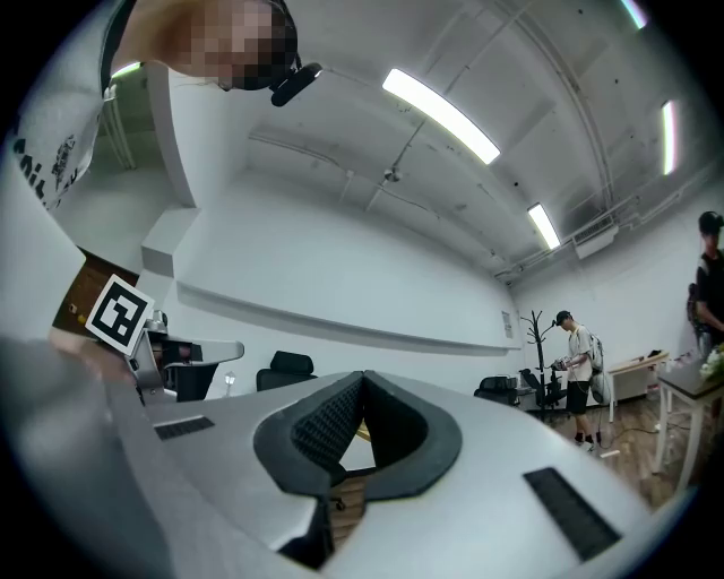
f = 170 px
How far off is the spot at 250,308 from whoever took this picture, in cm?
138.3 cm
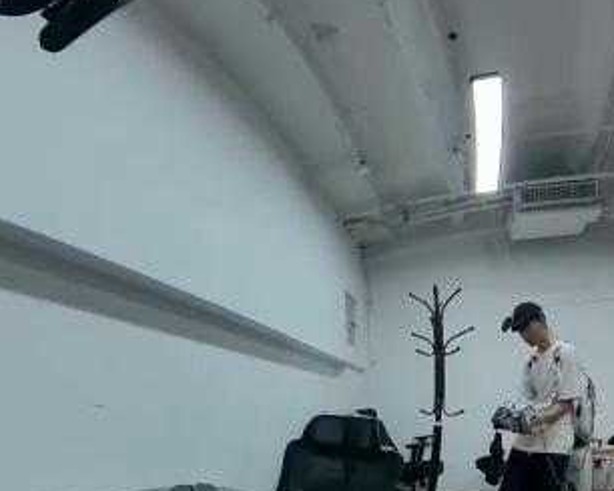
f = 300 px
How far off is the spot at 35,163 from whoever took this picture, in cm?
70.3 cm
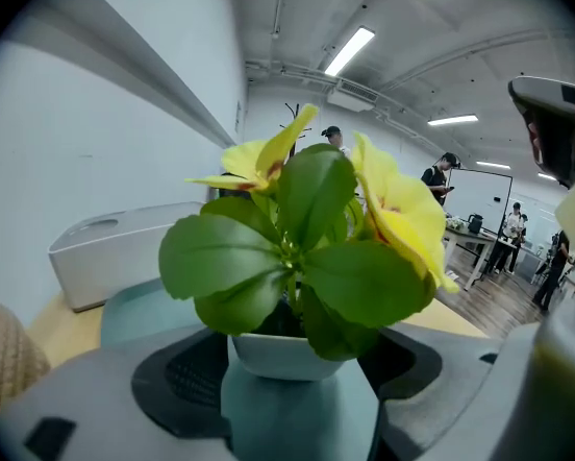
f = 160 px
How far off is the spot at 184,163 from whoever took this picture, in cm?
125.7 cm
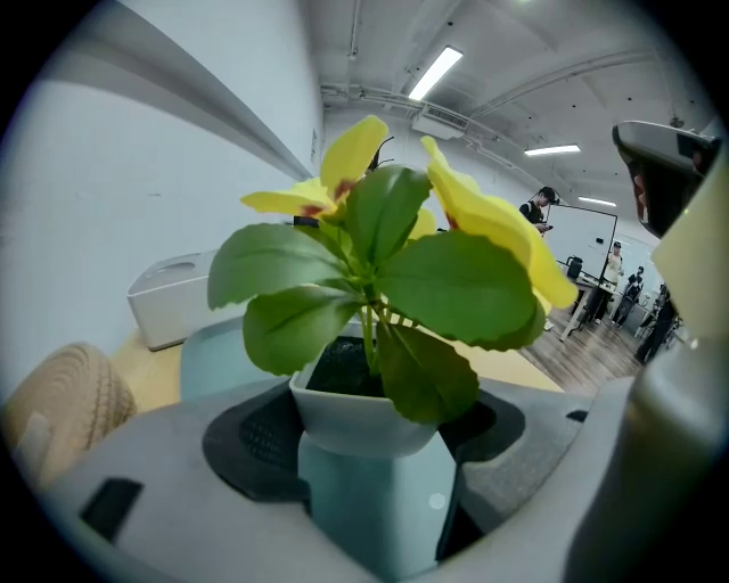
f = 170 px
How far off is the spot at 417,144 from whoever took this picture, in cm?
304.5 cm
